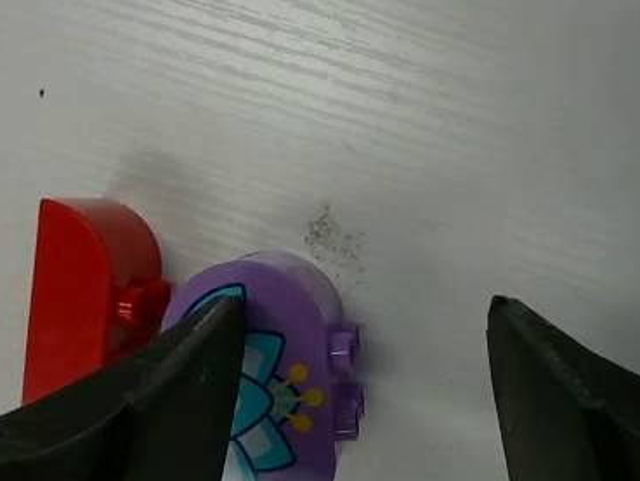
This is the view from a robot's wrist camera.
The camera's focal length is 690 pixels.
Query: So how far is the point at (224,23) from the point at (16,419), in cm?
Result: 12.6
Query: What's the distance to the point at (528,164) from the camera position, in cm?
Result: 17.4
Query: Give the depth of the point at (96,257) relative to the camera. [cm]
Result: 15.9
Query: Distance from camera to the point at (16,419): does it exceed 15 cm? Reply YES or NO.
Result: NO.
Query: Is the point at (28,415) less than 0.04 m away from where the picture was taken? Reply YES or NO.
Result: NO.
